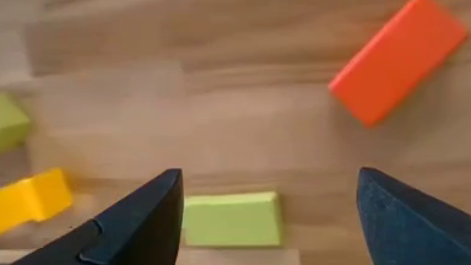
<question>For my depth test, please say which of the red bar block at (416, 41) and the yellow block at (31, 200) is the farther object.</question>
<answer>The yellow block.</answer>
